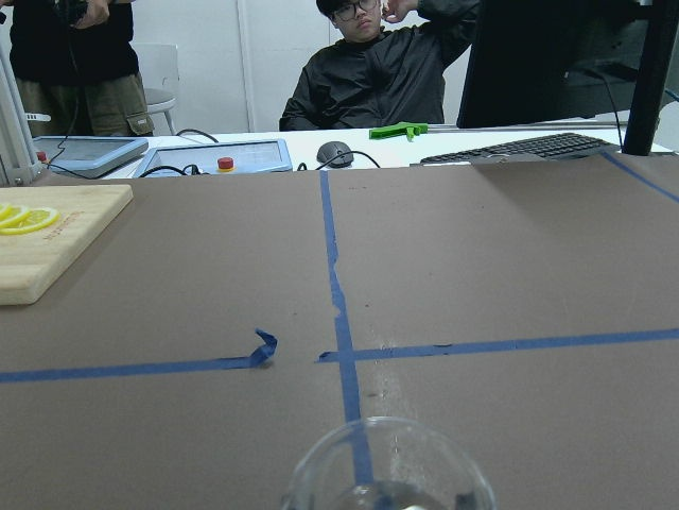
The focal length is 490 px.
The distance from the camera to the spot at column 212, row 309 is 37.5 cm.
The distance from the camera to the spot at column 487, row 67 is 69.2 cm.
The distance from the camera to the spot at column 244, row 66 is 241.2 cm.
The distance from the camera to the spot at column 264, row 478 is 24.1 cm.
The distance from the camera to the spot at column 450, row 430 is 26.6 cm.
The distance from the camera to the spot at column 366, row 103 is 162.5 cm.
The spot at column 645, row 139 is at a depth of 75.4 cm.
